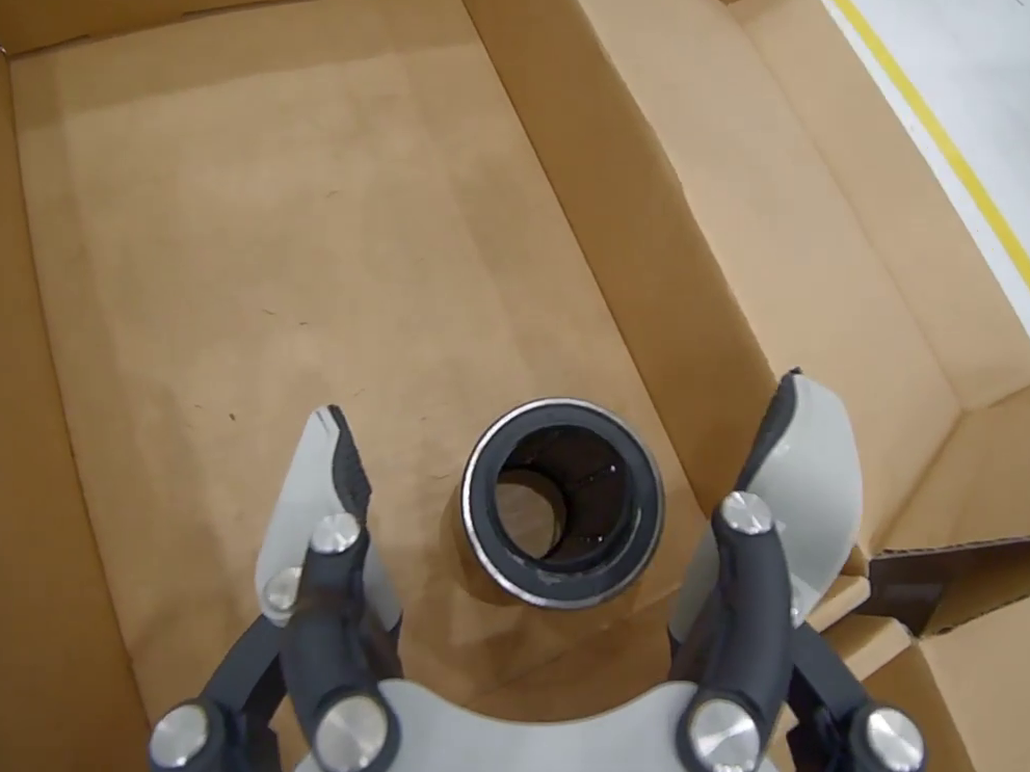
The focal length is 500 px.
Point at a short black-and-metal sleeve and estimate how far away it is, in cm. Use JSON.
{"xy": [562, 584], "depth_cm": 11.7}
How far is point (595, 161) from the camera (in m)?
0.19
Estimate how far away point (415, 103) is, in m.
0.22
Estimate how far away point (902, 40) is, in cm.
147.9
